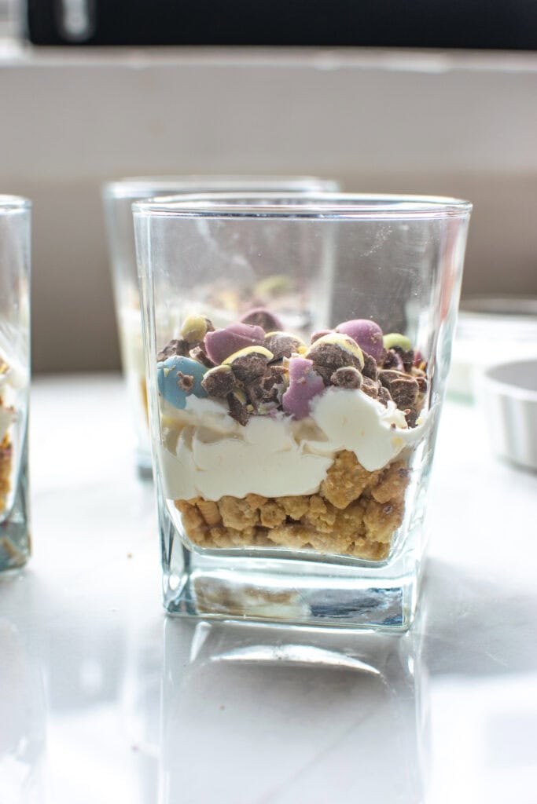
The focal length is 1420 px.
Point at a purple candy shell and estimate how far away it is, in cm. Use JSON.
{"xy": [301, 388], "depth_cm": 31.1}
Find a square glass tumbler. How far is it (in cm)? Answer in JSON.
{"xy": [297, 396], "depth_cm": 31.2}
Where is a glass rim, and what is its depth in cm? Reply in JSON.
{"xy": [303, 206], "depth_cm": 32.8}
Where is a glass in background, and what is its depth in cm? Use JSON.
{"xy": [129, 269], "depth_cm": 44.7}
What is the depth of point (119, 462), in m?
0.469
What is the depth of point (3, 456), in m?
0.355
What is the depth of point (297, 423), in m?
0.314
